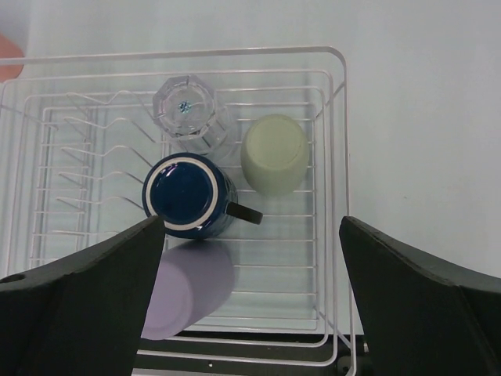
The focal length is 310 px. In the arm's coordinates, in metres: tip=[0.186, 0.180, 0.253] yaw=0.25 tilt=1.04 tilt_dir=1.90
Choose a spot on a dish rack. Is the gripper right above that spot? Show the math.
Dish rack: pixel (337, 157)
Spot straight below the gripper: (280, 230)
Error right in the image ~ 0.074 m
Error up in the image ~ 0.091 m
Image right, in the arm's axes = (cos(yaw), sin(yaw)) = (cos(0.25), sin(0.25)) = (0.969, 0.247)
Image up, in the arm's axes = (-sin(yaw), cos(yaw)) = (-0.247, 0.969)
Move = error right * image right + error up * image up = 0.074 * (0.969, 0.247) + 0.091 * (-0.247, 0.969) = (0.049, 0.106) m
Target = tip + move = (0.186, 0.180) + (0.049, 0.106) = (0.235, 0.286) m
Length of the move = sqrt(0.049**2 + 0.106**2) = 0.117 m
Lined up (within 0.02 m)? 0.117 >= 0.02, so no
